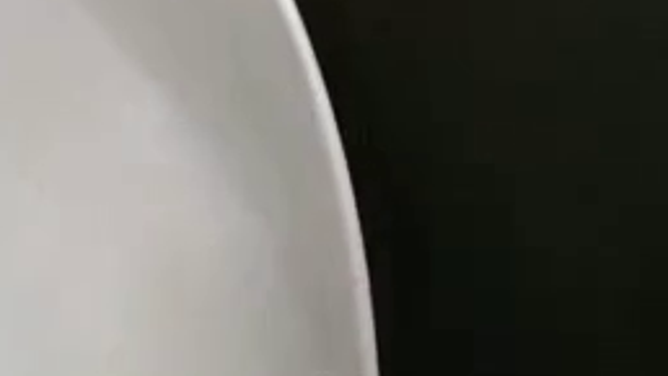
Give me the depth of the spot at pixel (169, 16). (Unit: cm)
13.2
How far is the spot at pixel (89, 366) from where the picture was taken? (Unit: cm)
13.8
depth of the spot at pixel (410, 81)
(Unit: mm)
142
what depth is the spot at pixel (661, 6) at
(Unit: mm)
128
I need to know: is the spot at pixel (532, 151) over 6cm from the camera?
Yes.
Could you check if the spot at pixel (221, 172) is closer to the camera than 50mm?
No.
